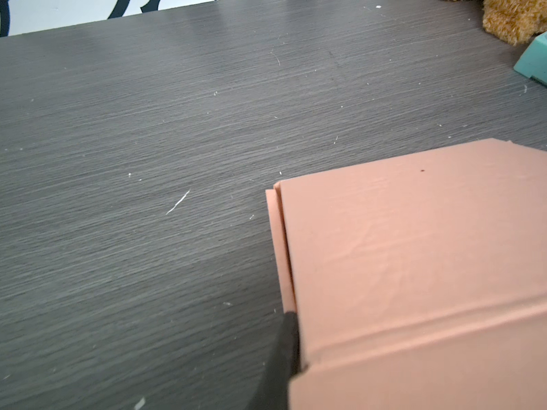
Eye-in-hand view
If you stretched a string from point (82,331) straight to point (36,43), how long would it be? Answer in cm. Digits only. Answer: 39.8
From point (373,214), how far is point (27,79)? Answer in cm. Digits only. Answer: 41.9
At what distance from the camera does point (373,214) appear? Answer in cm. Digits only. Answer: 10.1
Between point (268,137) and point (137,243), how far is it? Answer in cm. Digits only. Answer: 13.0
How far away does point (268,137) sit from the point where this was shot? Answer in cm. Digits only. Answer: 21.1
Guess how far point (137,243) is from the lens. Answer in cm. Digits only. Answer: 18.1
